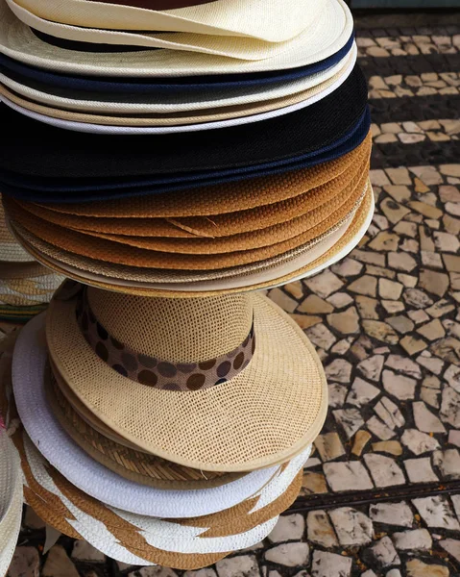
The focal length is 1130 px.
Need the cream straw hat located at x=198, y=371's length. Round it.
At full length, the cream straw hat located at x=198, y=371 measures close to 1 ft.
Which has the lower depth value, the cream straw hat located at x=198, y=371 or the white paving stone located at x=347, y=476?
Looking at the cream straw hat located at x=198, y=371 and the white paving stone located at x=347, y=476, the camera sits closer to the cream straw hat.
